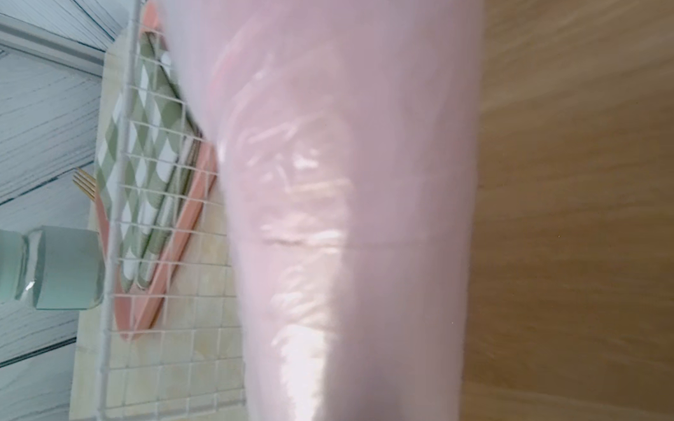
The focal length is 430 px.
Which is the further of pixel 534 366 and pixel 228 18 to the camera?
pixel 534 366

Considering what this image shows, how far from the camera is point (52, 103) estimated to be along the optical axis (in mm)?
601

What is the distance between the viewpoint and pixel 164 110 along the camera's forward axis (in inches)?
13.06

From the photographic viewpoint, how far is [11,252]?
1.350 feet

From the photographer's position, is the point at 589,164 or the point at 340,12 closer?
the point at 340,12

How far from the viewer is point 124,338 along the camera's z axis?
1.273 feet

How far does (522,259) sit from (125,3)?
0.562 m

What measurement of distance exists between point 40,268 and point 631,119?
476 millimetres

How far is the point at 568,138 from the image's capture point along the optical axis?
4.39 inches

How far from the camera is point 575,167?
0.358ft

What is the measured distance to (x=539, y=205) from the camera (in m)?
0.115

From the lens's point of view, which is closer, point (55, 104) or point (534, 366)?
point (534, 366)

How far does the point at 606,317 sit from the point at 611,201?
1.03 inches

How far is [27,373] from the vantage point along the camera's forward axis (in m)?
0.563

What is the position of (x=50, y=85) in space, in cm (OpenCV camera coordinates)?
(-37.4, -15.2, 60.1)

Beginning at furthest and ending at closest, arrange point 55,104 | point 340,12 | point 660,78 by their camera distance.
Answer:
point 55,104 > point 660,78 > point 340,12

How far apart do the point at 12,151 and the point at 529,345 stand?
655mm

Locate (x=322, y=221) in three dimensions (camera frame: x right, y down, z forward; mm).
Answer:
(-2, 2, 57)

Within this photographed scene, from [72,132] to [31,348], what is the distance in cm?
26.7

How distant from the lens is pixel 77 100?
2.033 ft

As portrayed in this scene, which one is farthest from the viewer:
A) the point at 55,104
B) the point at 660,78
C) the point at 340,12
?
the point at 55,104

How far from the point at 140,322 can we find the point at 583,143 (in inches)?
13.44

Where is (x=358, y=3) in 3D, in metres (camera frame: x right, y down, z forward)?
(0.003, -0.023, 0.052)
